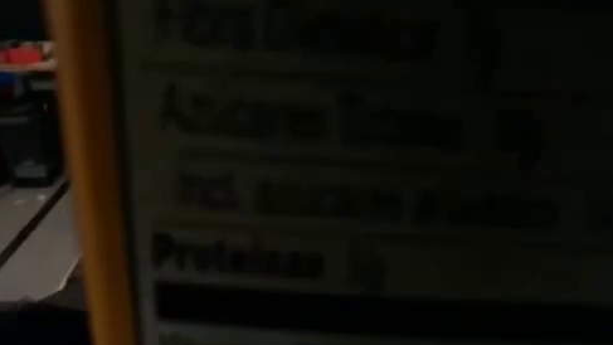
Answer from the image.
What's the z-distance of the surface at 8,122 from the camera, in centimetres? 246.6
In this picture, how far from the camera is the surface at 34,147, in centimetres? 254.9
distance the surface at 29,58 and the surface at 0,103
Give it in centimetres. 39.7
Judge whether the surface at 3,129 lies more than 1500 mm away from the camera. yes
